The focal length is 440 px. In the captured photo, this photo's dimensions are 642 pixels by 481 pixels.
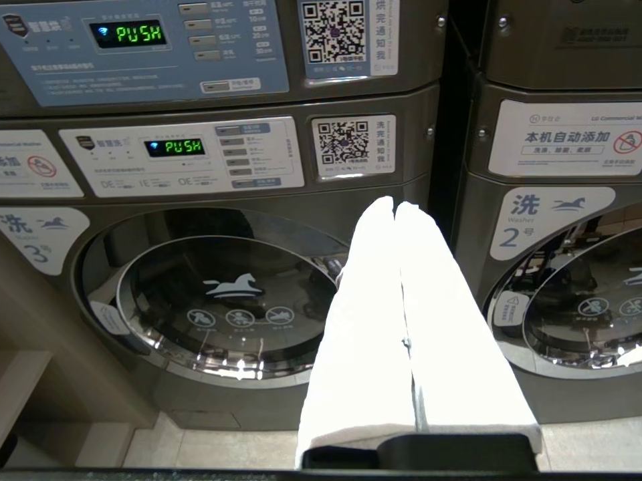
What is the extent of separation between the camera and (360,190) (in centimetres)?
59.0

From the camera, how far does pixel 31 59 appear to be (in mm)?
472

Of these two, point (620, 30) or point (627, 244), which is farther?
point (627, 244)

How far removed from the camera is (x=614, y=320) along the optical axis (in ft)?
2.564

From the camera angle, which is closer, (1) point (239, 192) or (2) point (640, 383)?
(1) point (239, 192)

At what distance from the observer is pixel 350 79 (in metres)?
0.476

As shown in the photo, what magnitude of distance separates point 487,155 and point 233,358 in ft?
2.142

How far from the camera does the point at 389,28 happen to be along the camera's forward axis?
0.438m

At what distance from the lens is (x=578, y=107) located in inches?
18.64

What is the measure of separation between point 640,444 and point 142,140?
1.356 metres

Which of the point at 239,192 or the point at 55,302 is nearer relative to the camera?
the point at 239,192

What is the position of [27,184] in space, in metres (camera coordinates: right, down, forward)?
(-0.382, -0.074, 0.602)

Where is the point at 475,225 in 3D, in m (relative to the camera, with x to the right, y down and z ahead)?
(0.229, -0.023, 0.636)

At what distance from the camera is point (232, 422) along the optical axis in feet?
3.845

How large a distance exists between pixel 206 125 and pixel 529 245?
0.484 m

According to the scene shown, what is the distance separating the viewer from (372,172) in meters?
0.570

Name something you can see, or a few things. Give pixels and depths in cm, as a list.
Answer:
- light tiled floor [594, 448]: 109.4 cm

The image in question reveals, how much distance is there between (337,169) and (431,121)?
131 millimetres
